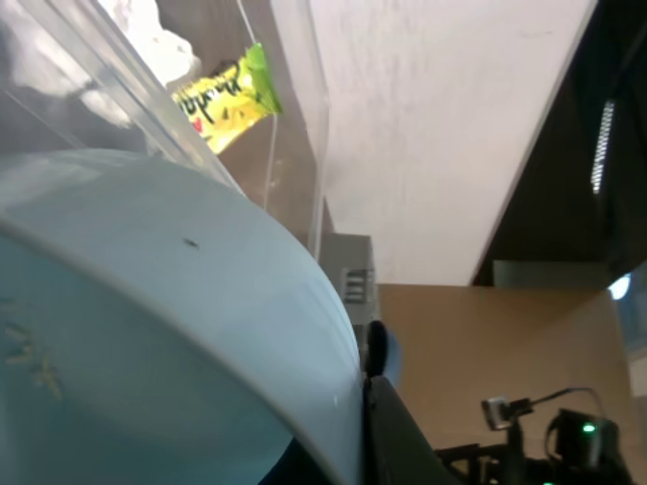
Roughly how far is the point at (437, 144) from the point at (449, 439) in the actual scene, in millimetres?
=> Best guess: 799 millimetres.
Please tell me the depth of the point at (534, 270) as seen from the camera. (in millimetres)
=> Close to 1235 millimetres.
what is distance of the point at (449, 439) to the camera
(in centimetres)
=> 110.7 centimetres.
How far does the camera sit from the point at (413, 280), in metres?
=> Roughly 1.255 metres.
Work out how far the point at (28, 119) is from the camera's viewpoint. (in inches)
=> Approximately 7.2 inches.
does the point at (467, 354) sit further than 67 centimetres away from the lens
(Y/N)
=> Y
